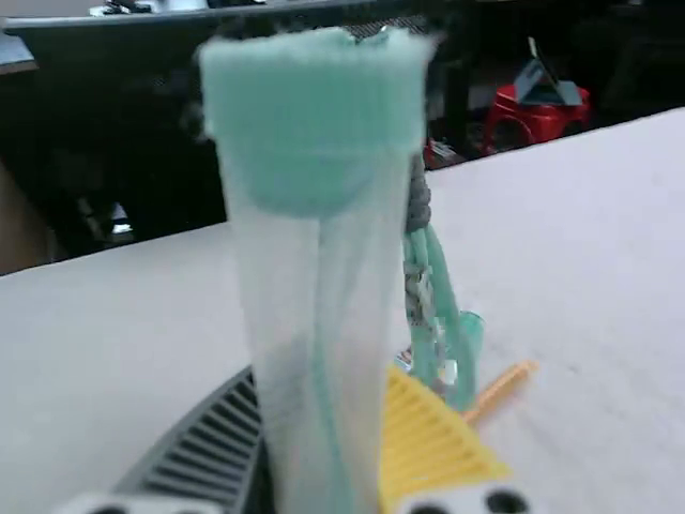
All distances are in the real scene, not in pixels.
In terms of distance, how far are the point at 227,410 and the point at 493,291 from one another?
0.32 metres

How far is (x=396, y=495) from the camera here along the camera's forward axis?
119mm

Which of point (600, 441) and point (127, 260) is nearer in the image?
point (600, 441)

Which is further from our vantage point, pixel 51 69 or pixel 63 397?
pixel 51 69

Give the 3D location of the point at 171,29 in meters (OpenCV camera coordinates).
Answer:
(-0.167, -0.221, 0.472)

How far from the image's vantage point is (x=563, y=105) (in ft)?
4.30

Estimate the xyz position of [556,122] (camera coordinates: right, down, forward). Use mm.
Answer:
(586, -369, 1338)

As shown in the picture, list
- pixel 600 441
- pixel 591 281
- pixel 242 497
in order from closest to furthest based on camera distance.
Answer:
1. pixel 242 497
2. pixel 600 441
3. pixel 591 281

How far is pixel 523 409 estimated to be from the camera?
0.31 meters

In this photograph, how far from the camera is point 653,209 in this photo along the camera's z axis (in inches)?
19.27

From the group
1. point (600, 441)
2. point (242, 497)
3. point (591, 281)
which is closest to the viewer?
point (242, 497)

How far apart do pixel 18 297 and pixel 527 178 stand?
53.6cm

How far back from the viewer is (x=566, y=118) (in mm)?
1340

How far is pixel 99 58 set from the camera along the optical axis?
1.577ft

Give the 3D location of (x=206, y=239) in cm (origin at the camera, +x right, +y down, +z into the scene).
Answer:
(-14.3, -1.8, 50.2)

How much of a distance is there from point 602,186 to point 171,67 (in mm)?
479

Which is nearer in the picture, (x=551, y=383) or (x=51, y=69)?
(x=551, y=383)

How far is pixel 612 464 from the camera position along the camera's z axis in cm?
27.5

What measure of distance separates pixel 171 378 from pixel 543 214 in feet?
1.26

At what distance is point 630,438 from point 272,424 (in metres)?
0.26

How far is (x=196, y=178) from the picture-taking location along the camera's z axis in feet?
2.08

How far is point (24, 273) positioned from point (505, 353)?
0.45 meters

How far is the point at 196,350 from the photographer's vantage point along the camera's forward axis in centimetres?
37.6
